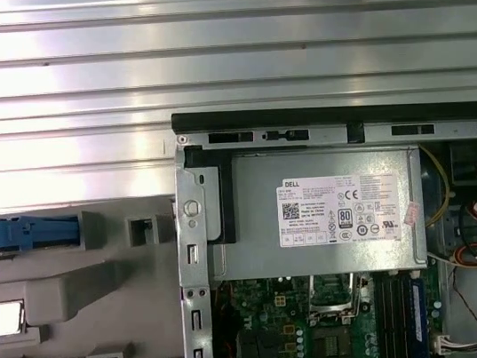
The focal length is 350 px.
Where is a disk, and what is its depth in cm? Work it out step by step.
Position in the image: (27, 234)
Edge pixels: (27, 216), (30, 250)
Apparent size = √((30 − 27)² + (250 − 216)²) = 34 px
Actual size ≈ 2.4 cm
Distance = focal length × actual size ÷ apparent size = 350 × 2.4 ÷ 34 = 24.7 cm
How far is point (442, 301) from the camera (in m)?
0.370
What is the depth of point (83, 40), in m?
0.385
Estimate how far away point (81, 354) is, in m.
0.362
